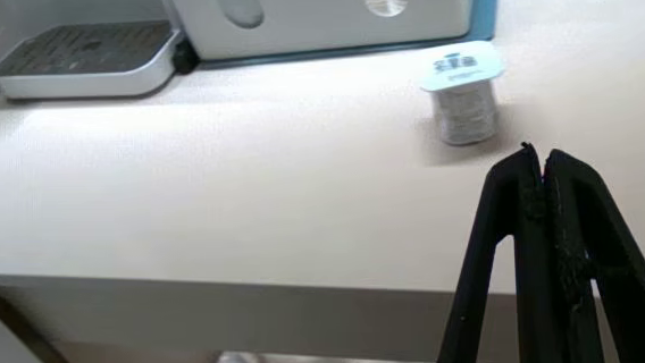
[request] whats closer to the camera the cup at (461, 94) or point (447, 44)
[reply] The cup at (461, 94)
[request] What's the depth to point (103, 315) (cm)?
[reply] 63.4 centimeters
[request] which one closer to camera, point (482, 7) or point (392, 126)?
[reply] Point (392, 126)
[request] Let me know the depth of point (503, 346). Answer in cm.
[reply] 48.4 centimeters
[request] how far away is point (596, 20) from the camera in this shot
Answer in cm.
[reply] 66.3 centimeters
